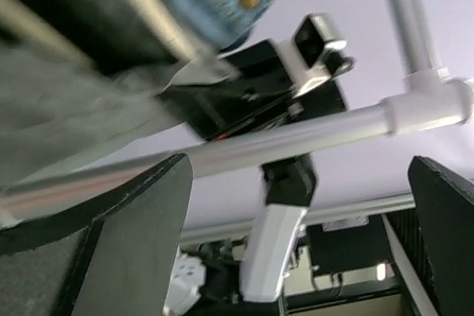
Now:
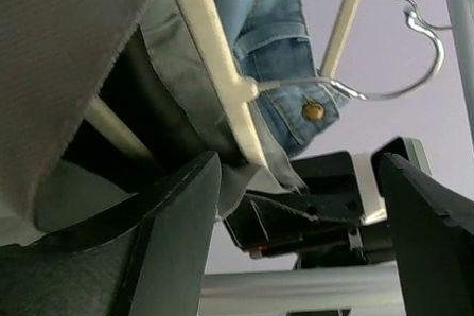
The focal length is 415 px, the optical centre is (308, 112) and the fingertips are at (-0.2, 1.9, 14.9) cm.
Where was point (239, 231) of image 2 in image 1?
[201, 126]
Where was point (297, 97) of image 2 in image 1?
out of view
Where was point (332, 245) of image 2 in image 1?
[279, 118]
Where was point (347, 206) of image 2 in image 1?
[278, 81]
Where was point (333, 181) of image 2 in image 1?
[266, 65]
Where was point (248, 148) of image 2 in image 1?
[170, 45]
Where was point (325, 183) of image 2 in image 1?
[259, 68]
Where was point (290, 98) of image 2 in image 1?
out of view
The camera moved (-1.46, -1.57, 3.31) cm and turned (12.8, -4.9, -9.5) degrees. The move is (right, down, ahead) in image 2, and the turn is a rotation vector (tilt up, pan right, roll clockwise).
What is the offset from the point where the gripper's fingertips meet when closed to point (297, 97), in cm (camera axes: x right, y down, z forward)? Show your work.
In image 1: out of view, so can't triangulate
Depth by eye ≈ 30.9 cm
Right of the camera = (x − centre x) × depth ÷ focal length = (297 − 308) × 30.9 ÷ 415 = -0.8 cm
Down from the camera = (y − centre y) × depth ÷ focal length = (97 − 112) × 30.9 ÷ 415 = -1.1 cm
Offset = (right, down, depth) − fingertips = (-0.8, -1.1, 30.9) − (-0.2, 1.9, 14.9) = (-0.6, -3.0, 16.0) cm
Between the fingers? no
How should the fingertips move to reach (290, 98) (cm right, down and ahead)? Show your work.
In image 1: out of view, so can't triangulate
Depth by eye ≈ 31.1 cm
Right of the camera = (x − centre x) × depth ÷ focal length = (290 − 308) × 31.1 ÷ 415 = -1.3 cm
Down from the camera = (y − centre y) × depth ÷ focal length = (98 − 112) × 31.1 ÷ 415 = -1.0 cm
Offset = (right, down, depth) − fingertips = (-1.3, -1.0, 31.1) − (-0.2, 1.9, 14.9) = (-1.1, -2.9, 16.2) cm
Between the fingers? no
